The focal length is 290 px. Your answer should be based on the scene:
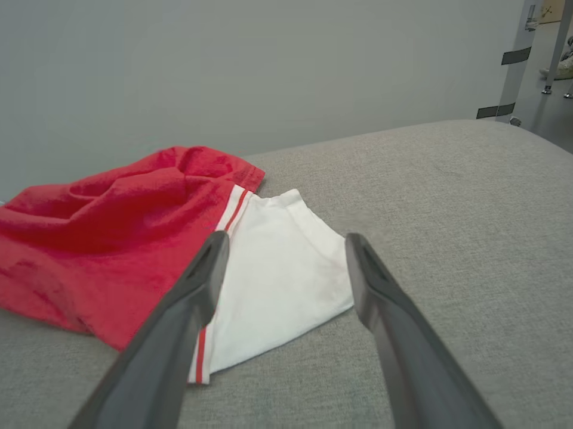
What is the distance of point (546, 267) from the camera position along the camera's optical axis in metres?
0.193

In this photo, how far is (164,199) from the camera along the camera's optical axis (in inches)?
9.70

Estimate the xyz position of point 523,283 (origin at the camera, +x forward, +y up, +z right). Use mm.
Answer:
(186, -44, 149)

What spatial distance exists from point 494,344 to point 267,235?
162 millimetres

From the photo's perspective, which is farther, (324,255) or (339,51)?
(339,51)

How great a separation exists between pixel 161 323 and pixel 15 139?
2.620 ft

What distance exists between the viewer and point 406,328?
0.072 meters

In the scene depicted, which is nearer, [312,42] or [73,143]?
[312,42]

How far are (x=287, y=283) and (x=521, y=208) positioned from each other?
20.0cm

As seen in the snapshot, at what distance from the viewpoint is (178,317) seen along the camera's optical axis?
0.229 feet

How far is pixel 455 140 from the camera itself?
0.346 meters

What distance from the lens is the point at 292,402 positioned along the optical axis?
0.501ft

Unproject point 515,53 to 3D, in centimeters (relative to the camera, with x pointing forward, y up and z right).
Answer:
(48.1, 26.7, 38.1)

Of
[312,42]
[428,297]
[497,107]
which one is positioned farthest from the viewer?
[497,107]

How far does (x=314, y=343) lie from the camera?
17.4 cm

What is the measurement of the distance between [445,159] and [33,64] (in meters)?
0.694

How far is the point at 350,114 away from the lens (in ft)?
1.810

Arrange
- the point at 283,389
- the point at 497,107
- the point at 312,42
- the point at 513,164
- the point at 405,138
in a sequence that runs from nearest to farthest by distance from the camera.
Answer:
the point at 283,389 → the point at 513,164 → the point at 405,138 → the point at 312,42 → the point at 497,107

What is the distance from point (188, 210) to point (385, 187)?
7.23 inches

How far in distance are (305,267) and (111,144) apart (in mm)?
579

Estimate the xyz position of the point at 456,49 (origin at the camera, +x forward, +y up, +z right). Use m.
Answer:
(0.479, 0.272, 0.279)

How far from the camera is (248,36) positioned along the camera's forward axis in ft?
1.547

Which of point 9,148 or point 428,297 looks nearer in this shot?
point 428,297
